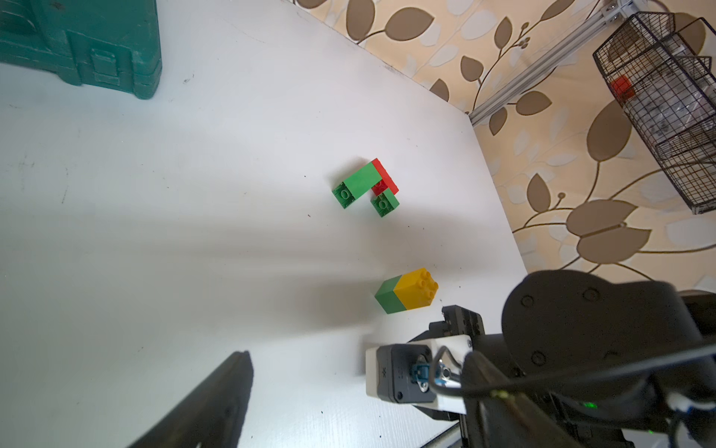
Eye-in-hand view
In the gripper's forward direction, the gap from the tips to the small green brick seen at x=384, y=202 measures 30.3cm.
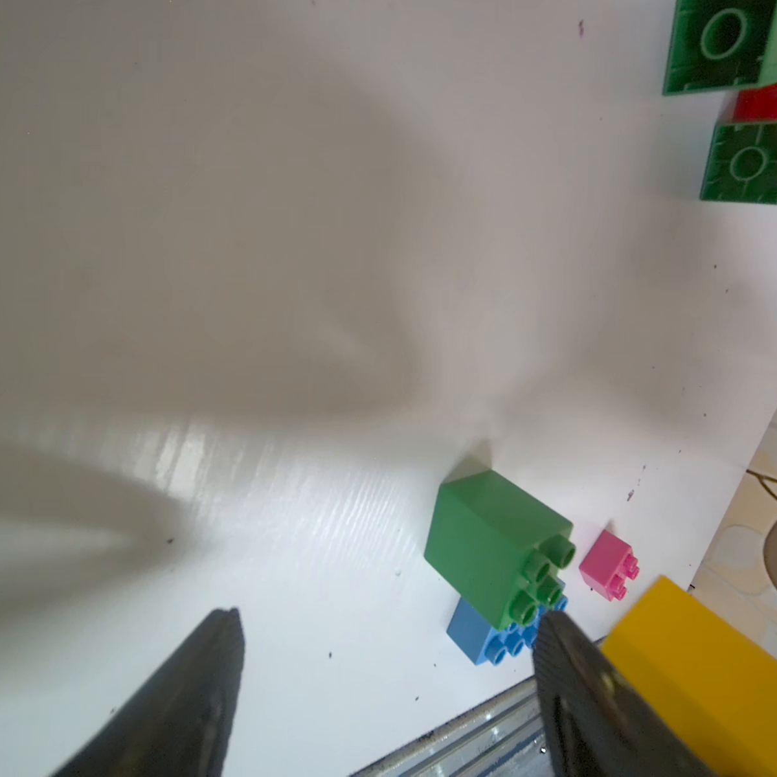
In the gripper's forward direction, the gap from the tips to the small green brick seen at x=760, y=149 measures 15.4cm.
